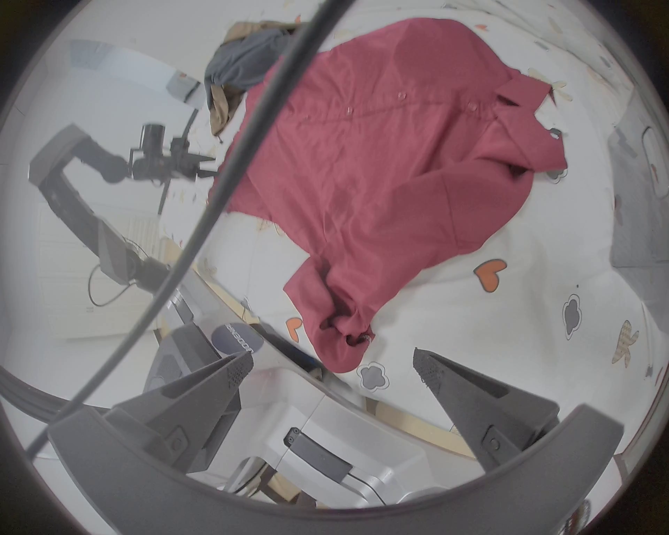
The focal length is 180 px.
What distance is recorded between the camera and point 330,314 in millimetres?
190

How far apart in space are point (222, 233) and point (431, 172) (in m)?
0.422

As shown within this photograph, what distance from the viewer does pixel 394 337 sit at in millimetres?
198

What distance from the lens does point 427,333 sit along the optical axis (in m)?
0.180

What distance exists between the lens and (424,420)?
17.5 cm

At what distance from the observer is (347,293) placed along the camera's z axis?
190 mm

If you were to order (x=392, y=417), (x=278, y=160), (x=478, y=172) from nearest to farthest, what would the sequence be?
(x=478, y=172)
(x=392, y=417)
(x=278, y=160)

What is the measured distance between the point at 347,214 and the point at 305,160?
0.423 ft

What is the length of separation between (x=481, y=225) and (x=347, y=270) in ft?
0.481

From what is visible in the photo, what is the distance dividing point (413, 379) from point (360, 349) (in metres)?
0.083

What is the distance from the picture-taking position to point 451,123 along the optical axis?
0.151 meters

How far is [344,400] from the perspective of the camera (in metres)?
0.195

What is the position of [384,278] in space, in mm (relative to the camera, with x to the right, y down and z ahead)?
(48, 9, 169)

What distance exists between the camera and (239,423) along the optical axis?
0.150 meters

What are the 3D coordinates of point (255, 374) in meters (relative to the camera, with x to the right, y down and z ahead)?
(-0.096, 0.130, 0.193)

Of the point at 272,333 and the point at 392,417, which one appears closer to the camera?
the point at 392,417

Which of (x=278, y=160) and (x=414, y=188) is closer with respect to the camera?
(x=414, y=188)

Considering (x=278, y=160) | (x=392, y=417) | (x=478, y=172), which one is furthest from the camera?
(x=278, y=160)

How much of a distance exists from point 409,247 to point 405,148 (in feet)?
0.403

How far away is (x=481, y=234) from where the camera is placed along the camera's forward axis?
147mm

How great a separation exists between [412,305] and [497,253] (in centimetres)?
10.9

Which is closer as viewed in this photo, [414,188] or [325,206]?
[414,188]

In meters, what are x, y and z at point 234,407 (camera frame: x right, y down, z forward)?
(-0.107, 0.150, 0.150)
